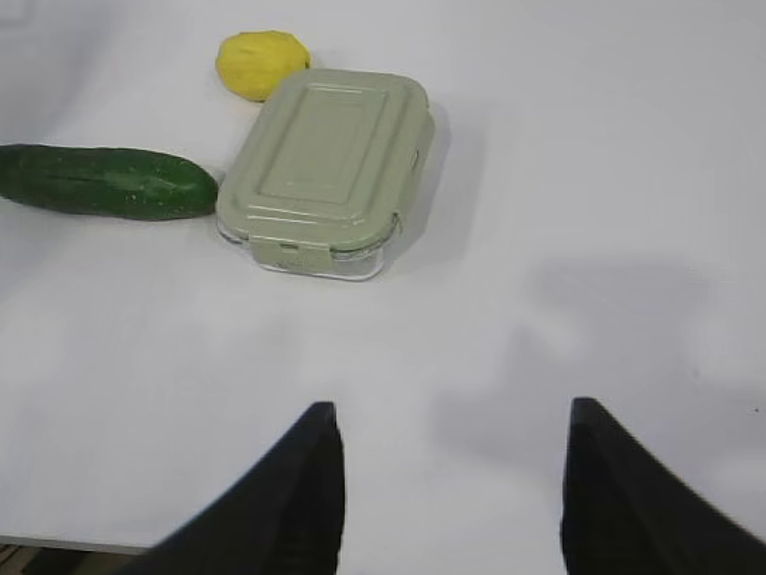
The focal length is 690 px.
> How far left or right of the fingertips is the lemon, in metres?
left 0.128
> gap between jaw tips and the cucumber, in metres?
0.391
> Please estimate how far the lemon lies ahead of the gripper tips along its pointing axis. Report lengths in metres.
0.426
